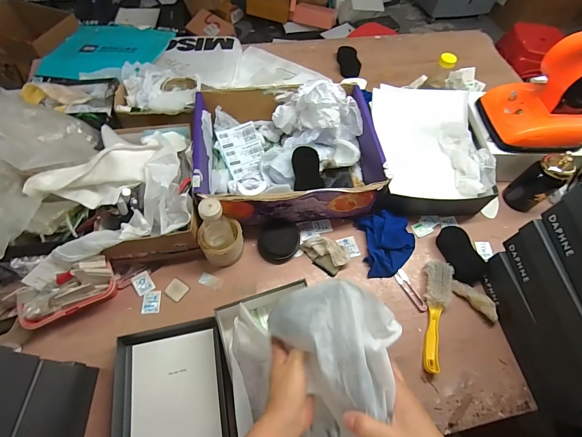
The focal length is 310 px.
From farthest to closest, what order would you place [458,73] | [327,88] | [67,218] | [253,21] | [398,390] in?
[253,21] > [458,73] > [327,88] > [67,218] > [398,390]

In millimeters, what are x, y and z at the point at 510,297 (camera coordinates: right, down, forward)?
(437, 157, 622)

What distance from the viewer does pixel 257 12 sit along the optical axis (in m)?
2.19

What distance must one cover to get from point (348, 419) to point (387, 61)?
105.5 centimetres

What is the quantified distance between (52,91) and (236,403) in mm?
877

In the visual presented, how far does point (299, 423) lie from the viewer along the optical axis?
1.201 ft

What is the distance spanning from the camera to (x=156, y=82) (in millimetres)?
816

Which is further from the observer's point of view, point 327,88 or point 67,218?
point 327,88

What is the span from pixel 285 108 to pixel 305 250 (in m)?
0.35

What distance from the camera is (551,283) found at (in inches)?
20.79

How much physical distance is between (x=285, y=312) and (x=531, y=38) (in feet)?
6.03

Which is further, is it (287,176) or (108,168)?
(287,176)

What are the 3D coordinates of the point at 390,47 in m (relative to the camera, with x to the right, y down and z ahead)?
(0.352, -0.606, 1.108)

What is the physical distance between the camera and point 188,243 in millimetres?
648

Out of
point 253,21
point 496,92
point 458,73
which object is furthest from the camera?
point 253,21

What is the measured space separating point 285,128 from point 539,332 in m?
0.67

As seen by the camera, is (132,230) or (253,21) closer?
(132,230)

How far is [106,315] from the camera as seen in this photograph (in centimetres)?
63.7

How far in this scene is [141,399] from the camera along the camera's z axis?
0.56m

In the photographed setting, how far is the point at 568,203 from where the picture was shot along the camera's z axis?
1.647 ft

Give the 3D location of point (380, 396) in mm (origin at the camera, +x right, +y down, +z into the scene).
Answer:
(100, 198, 348)

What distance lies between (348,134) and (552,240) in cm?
47.1

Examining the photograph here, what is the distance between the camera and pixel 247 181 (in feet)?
2.42
